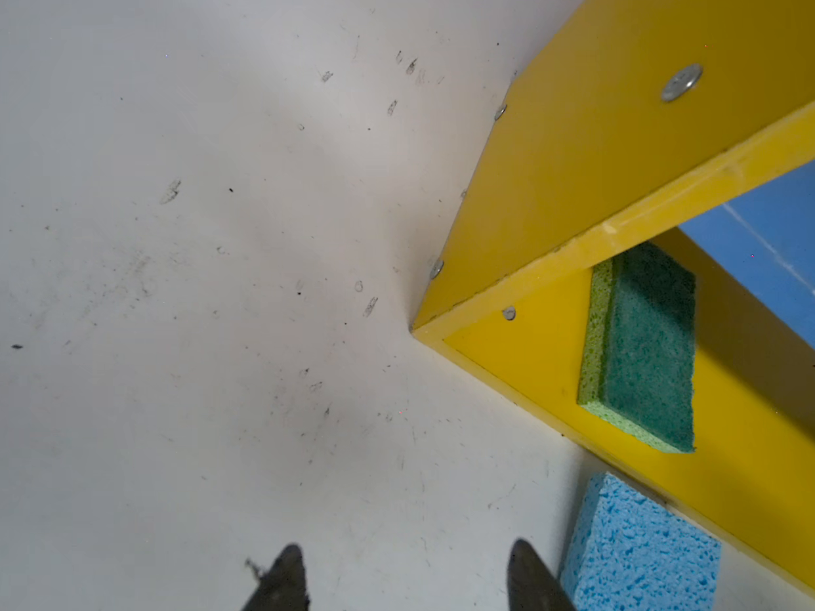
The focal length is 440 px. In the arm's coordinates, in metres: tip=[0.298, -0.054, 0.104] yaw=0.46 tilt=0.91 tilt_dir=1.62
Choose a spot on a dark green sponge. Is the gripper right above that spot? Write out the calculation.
Dark green sponge: pixel (639, 346)
Going straight down, the gripper lands at: (288, 525)
Error right in the picture ~ 0.182 m
Error up in the picture ~ 0.082 m
Picture right, in the arm's axes = (cos(yaw), sin(yaw)) = (cos(0.46), sin(0.46)) = (0.896, 0.444)
Picture up, in the arm's axes = (-sin(yaw), cos(yaw)) = (-0.444, 0.896)
Move = error right * picture right + error up * picture up = 0.182 * (0.896, 0.444) + 0.082 * (-0.444, 0.896) = (0.127, 0.154) m
Goal = tip + move = (0.298, -0.054) + (0.127, 0.154) = (0.425, 0.100) m
Length of the move = sqrt(0.127**2 + 0.154**2) = 0.200 m
Lined up (within 0.02 m)? 0.200 >= 0.02, so no
